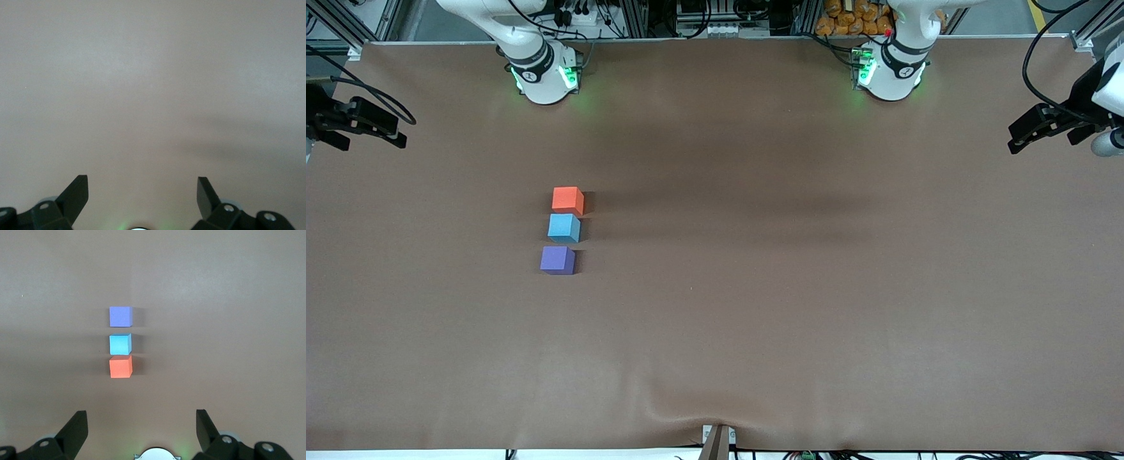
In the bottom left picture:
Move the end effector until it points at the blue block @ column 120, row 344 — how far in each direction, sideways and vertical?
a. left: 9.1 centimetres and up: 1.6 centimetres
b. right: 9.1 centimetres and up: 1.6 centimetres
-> a.
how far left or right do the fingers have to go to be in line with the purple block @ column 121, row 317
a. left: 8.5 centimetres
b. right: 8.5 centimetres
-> a.
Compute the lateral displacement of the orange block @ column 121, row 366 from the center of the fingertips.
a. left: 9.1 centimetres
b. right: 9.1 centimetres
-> a.
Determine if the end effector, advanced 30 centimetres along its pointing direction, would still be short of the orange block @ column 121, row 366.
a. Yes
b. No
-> a.
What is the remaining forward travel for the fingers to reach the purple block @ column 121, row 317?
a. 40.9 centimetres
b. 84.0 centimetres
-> a.
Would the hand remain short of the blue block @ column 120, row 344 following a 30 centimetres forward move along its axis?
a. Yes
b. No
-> a.
